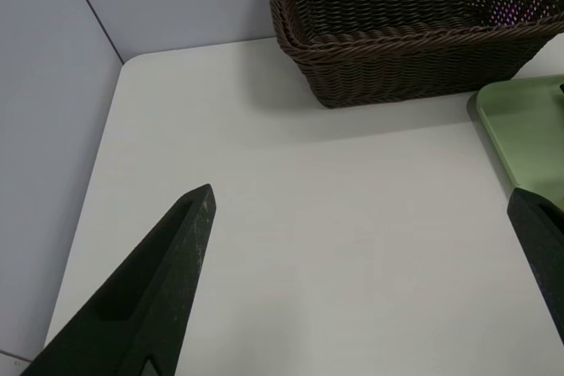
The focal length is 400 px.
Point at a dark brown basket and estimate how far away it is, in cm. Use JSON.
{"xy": [384, 44], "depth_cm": 35.9}
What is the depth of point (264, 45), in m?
0.541
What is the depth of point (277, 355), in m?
0.308
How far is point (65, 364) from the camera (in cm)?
6.5
